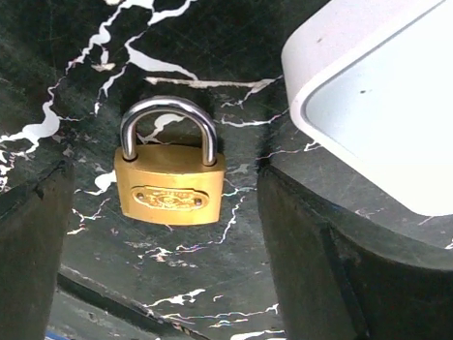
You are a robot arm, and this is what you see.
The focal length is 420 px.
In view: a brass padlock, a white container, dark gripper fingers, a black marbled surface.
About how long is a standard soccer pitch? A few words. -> About 105 metres
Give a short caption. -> Brass padlock on black marbled surface
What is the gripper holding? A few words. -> Nothing, it's open
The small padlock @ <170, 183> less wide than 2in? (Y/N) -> Y.
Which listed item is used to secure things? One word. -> Padlock
